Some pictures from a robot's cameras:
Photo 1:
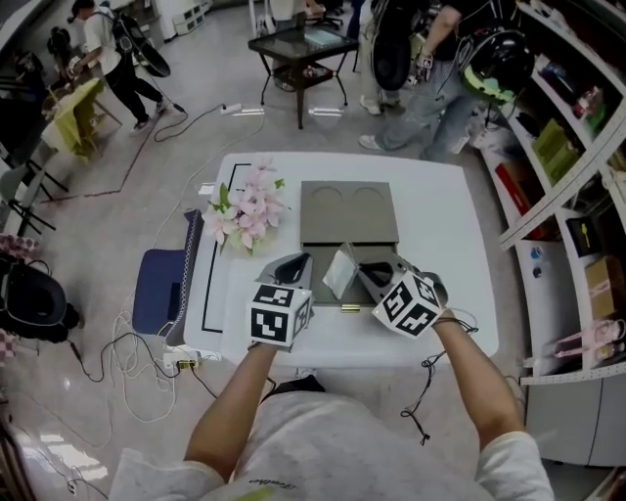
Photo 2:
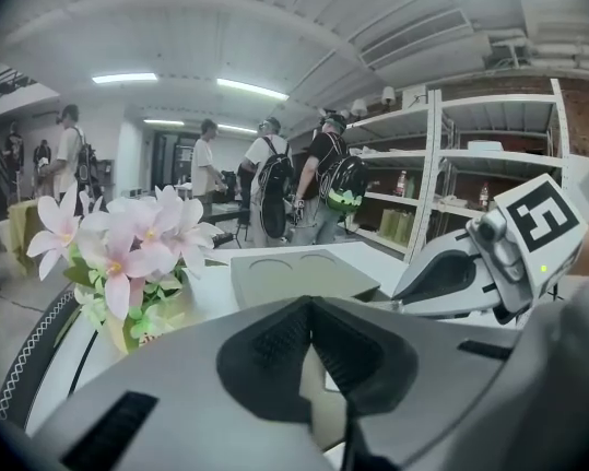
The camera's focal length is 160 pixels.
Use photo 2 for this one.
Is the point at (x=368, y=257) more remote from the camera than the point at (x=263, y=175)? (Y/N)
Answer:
N
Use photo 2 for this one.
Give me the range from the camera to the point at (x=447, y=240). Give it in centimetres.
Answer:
14.0 centimetres
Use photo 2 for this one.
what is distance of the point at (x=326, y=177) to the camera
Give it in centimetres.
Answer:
118.7 centimetres
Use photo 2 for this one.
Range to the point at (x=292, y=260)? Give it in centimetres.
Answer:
35.1 centimetres
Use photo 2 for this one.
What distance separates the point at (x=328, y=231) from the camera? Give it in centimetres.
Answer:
150.7 centimetres
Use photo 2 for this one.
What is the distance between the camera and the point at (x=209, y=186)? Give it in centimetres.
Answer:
183.4 centimetres
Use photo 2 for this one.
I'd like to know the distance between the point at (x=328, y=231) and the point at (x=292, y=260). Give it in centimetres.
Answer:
120.2 centimetres
